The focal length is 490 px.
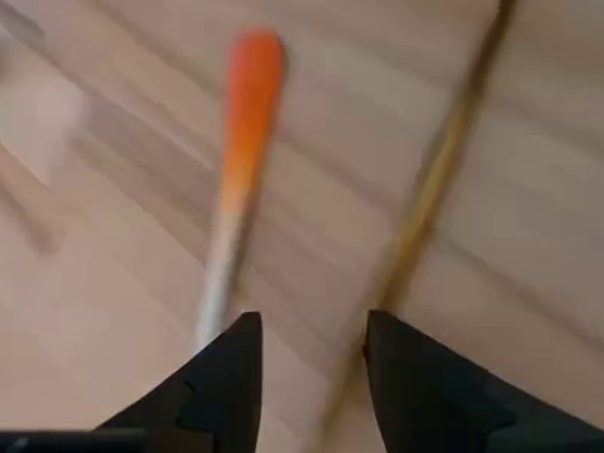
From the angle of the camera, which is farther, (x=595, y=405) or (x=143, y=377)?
(x=143, y=377)

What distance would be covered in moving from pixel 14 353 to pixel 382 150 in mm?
164

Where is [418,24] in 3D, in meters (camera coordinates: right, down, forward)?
(0.034, -0.059, 0.147)

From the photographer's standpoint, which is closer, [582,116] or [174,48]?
[582,116]

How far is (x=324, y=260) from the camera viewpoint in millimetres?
144

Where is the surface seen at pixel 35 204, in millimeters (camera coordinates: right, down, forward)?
(-112, -9, 198)

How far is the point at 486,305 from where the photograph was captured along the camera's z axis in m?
0.126

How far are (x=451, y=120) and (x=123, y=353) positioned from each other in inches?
5.16

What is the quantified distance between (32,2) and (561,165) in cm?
23.1

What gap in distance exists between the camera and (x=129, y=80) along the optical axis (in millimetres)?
189

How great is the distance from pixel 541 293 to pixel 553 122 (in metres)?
0.044

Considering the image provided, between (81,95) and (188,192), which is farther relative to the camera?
(81,95)

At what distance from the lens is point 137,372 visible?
0.535ft

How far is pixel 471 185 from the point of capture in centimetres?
13.3

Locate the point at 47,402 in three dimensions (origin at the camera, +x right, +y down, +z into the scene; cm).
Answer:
(-9.7, 6.7, 17.7)

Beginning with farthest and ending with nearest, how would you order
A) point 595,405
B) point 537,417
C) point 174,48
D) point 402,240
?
point 174,48, point 402,240, point 595,405, point 537,417

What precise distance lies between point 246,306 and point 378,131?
6.7cm

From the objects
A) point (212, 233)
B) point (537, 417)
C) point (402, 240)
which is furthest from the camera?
point (212, 233)

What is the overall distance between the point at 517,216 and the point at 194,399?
3.84 inches

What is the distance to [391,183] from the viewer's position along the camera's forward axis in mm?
141

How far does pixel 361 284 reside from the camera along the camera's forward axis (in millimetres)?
139

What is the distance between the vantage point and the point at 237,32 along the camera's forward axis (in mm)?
172

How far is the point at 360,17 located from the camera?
0.155 metres
